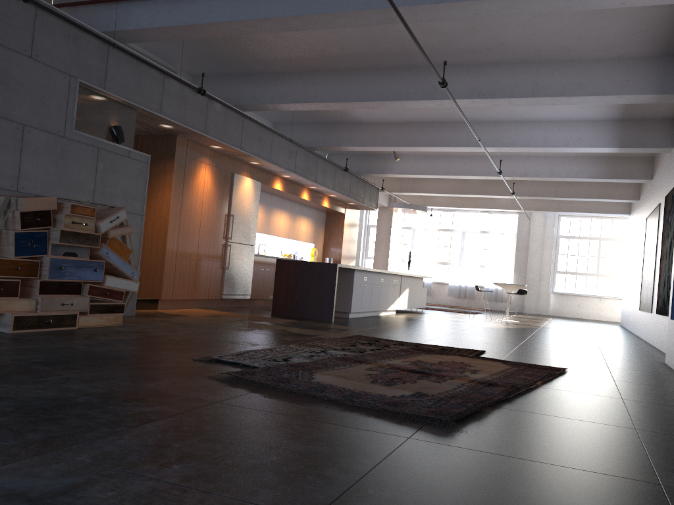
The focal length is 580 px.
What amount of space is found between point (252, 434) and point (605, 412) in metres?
2.48

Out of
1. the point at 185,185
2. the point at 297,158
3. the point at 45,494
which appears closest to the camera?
the point at 45,494

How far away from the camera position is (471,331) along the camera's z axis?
10247 mm

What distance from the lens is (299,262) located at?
9.84 metres

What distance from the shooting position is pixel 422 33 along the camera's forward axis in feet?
24.7

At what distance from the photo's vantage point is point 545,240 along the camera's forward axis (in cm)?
2163

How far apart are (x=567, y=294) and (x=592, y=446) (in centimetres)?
1948

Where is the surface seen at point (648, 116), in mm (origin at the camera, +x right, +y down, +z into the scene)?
(4941, -2562, 10045)

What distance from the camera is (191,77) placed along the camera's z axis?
1008 centimetres

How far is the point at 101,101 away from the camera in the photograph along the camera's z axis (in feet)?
23.2

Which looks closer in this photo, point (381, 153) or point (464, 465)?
point (464, 465)

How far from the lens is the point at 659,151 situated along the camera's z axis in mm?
10362

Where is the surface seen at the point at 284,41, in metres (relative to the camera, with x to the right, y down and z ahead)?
(-1.09, -3.14, 8.15)

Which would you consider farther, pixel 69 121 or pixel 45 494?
pixel 69 121

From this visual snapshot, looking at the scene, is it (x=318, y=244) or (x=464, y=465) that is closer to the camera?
(x=464, y=465)

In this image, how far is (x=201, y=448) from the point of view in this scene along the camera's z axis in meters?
2.40

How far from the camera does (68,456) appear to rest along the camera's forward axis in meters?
2.17

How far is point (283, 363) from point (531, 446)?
2.30m

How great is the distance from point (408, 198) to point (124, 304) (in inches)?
594

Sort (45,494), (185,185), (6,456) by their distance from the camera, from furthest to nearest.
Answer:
(185,185) > (6,456) > (45,494)

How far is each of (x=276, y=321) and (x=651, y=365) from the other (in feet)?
16.8

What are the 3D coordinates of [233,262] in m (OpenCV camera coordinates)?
(-2.34, -0.06, 10.61)

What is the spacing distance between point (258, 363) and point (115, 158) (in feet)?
13.3
